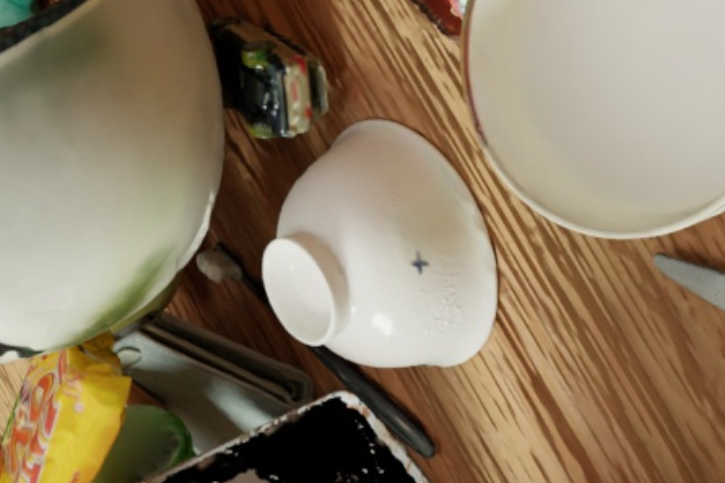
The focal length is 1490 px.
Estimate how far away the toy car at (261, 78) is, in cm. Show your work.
Endpoints: (259, 26), (259, 138)
Actual span ≈ 5.2 cm
Apparent span = 138 − 26 = 112 px
Distance from the camera = focal length × actual span ÷ apparent span = 1490 × 5.2 ÷ 112 = 69.2 cm
